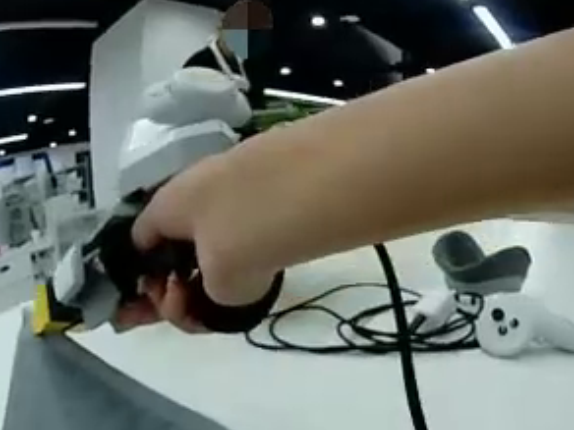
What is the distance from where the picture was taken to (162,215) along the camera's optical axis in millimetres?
188

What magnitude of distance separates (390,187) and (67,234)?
281.5 centimetres

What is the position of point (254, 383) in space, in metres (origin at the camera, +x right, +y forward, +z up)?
(-0.038, 0.398, -0.166)

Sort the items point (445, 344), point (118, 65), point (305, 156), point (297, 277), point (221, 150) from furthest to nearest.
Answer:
point (118, 65), point (297, 277), point (445, 344), point (221, 150), point (305, 156)

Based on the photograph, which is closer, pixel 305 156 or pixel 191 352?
pixel 305 156

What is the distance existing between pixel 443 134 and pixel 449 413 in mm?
282

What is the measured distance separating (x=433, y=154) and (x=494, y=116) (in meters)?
0.021

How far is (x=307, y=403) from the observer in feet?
1.151

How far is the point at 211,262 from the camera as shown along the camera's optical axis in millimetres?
165

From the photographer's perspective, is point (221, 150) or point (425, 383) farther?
point (425, 383)

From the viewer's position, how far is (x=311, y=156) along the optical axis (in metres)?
0.143

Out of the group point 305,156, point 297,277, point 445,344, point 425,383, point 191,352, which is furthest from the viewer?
point 297,277

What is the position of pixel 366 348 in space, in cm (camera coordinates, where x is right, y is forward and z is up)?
(8.7, 44.0, -14.8)

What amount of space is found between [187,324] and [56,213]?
3.355 metres

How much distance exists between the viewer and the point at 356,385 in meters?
0.372

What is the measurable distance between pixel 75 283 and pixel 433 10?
4591 millimetres

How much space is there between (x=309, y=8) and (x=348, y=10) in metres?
0.404

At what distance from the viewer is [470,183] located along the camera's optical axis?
115mm

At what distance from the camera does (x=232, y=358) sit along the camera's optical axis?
466 mm

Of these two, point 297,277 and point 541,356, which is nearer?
point 541,356

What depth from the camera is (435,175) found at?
0.119m

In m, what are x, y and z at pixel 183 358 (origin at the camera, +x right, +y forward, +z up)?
(-0.133, 0.481, -0.164)

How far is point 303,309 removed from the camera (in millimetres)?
608
